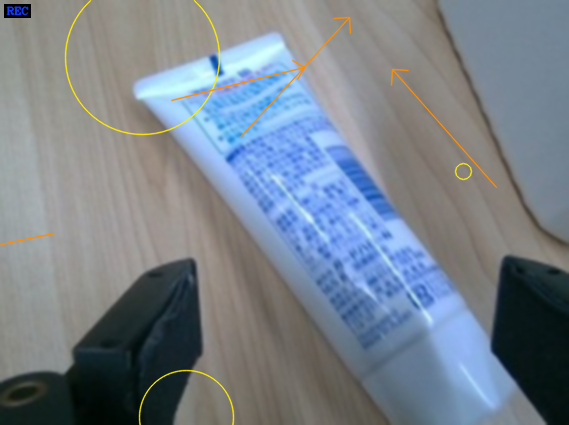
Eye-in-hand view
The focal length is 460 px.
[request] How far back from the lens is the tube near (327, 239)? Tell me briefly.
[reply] Estimated at 13.5cm.
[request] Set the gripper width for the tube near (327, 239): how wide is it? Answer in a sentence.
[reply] I'd estimate 4.0cm.
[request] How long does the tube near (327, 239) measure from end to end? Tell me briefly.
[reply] Probably 15.8cm.
